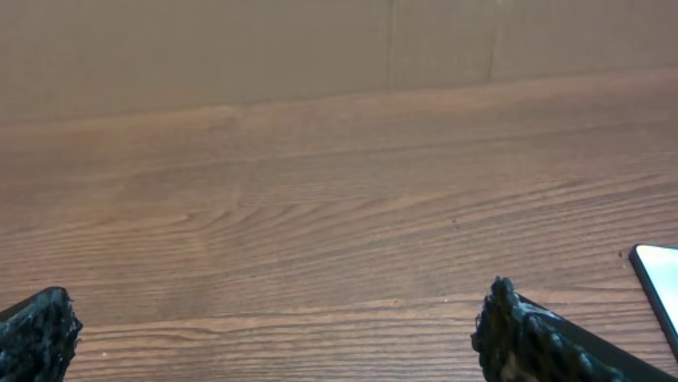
> Estimate the distance from the fingertips to the phone located at x=669, y=267. (Unit: millimeters)
~329 millimeters.
